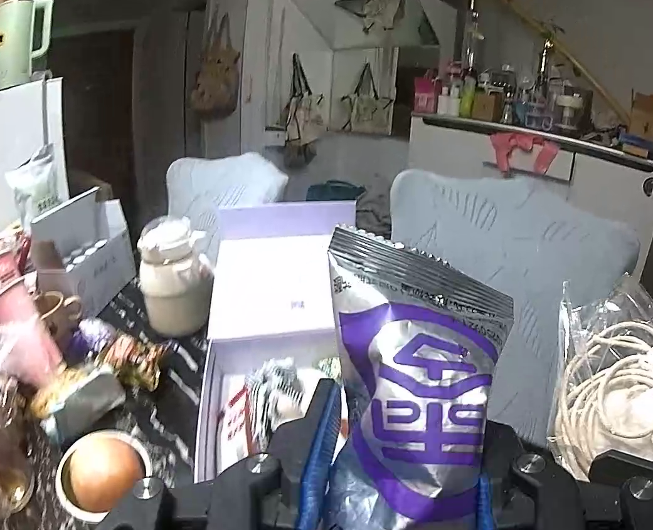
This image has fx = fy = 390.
how far away is the surface at <254, 9> from the camera in this shot
It's about 5.5 ft away.

Is the surface at <312, 190> more distant from the camera than 5.3 ft? Return a boolean.
True

Is the camera more than 8.6 ft away from the surface at <478, 1>? Return a boolean.
False

Compute the depth of the surface at <356, 128> in camera coordinates.
It's about 8.0 ft away.

Based on this photo, what's the distance between the surface at <254, 9> and the surface at <356, 128>?
Close to 3.5 ft.

Is the surface at <599, 141> nearer to the point the photo was taken from than the surface at <380, 14>? Return a boolean.
True

The surface at <364, 262> is how far from the camera?
Around 0.3 ft.

